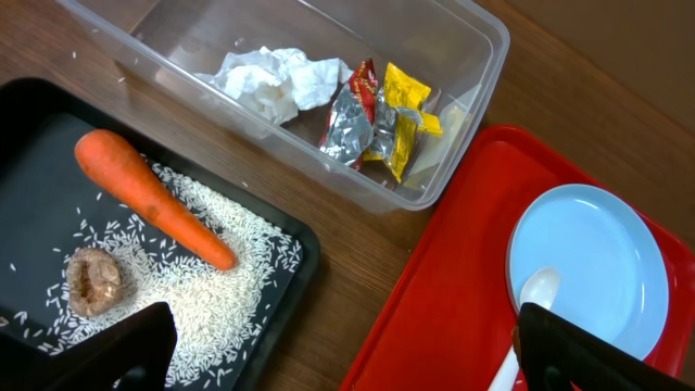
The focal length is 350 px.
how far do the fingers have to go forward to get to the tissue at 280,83 225 millimetres
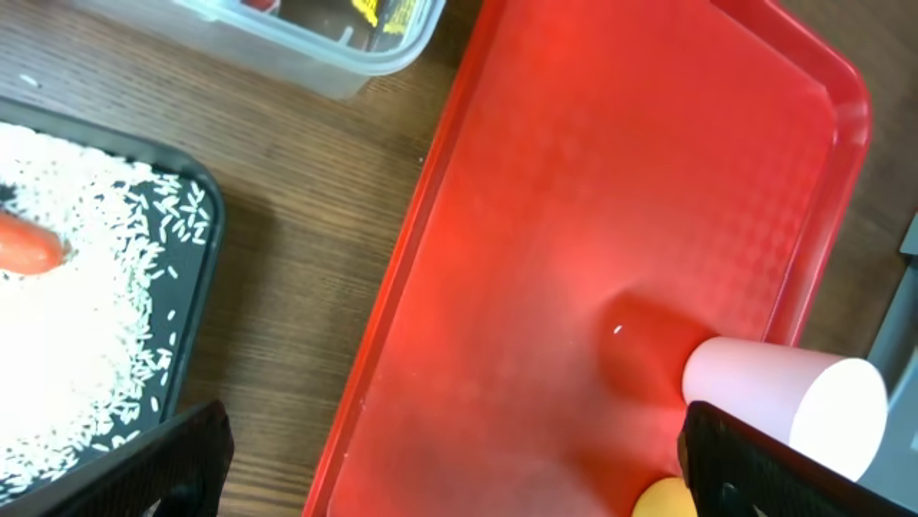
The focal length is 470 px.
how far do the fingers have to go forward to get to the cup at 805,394 110 millimetres
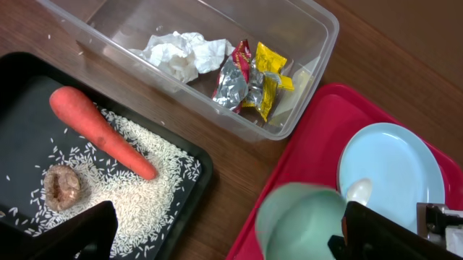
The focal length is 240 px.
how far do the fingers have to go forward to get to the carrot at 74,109 178 millimetres
